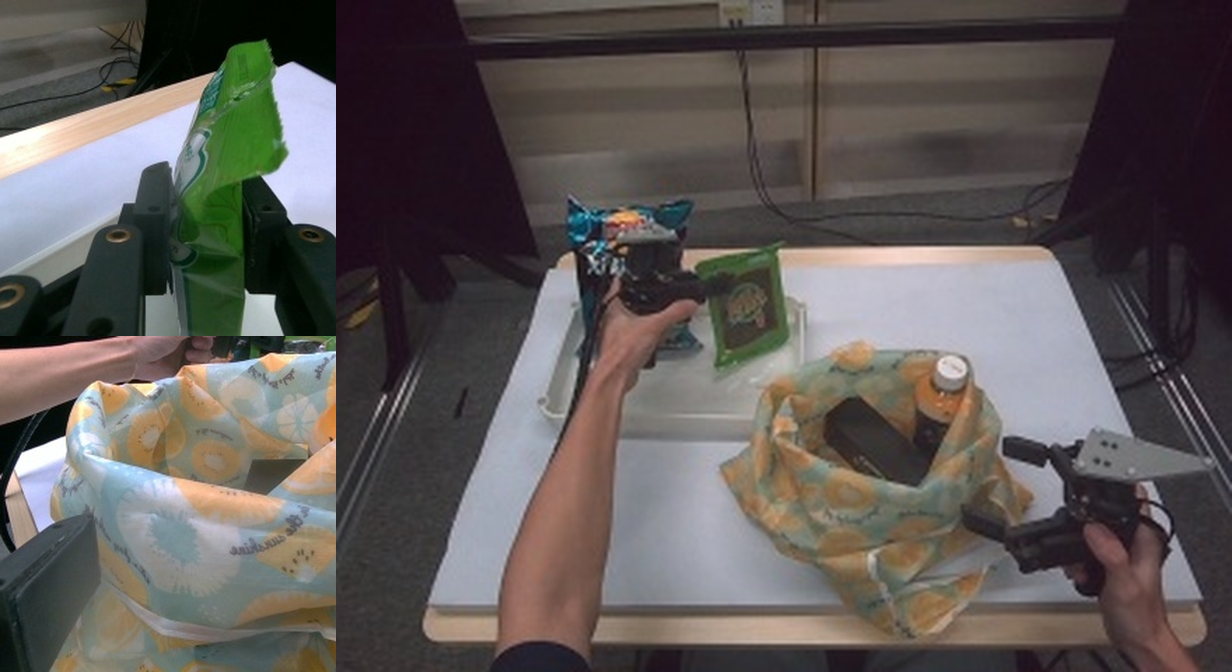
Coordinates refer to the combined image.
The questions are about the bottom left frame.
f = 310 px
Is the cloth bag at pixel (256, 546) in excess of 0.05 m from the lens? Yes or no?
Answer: Yes
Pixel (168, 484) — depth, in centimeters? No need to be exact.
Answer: I'd say 11 cm.
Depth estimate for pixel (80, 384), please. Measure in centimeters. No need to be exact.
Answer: Roughly 39 cm from the viewpoint.
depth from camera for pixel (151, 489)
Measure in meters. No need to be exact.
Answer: The depth is 0.11 m.
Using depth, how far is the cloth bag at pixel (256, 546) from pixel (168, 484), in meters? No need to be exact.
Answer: 0.04 m
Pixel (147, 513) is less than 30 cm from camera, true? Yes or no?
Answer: Yes
